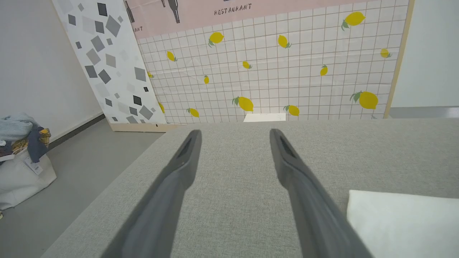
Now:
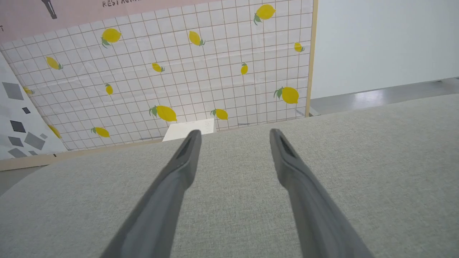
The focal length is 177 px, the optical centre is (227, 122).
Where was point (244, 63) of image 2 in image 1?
[324, 65]
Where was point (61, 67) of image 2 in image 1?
[175, 60]
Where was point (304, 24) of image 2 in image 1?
[395, 31]
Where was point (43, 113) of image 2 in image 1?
[157, 92]
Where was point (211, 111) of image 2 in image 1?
[284, 107]
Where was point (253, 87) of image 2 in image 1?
[330, 88]
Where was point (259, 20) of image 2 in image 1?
[346, 26]
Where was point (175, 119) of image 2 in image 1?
[251, 109]
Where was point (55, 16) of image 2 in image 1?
[178, 21]
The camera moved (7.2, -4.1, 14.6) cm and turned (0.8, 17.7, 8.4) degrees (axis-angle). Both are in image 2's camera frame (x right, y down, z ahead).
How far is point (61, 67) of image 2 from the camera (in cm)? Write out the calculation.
In image 1: (175, 60)
Lens distortion: too large to triangulate
Estimated depth ≈ 72.0 cm
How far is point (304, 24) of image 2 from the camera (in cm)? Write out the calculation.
In image 1: (395, 31)
Lens distortion: too large to triangulate
Estimated depth ≈ 70.8 cm
